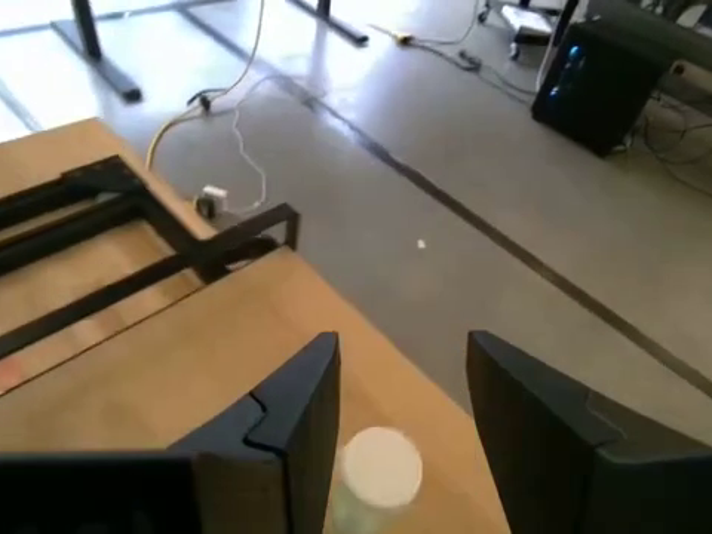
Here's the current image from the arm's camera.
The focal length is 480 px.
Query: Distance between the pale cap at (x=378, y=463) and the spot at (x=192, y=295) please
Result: Roughly 0.15 metres.
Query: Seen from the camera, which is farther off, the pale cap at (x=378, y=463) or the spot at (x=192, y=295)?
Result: The spot at (x=192, y=295).
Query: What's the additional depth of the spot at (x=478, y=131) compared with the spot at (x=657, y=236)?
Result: Roughly 0.32 metres.
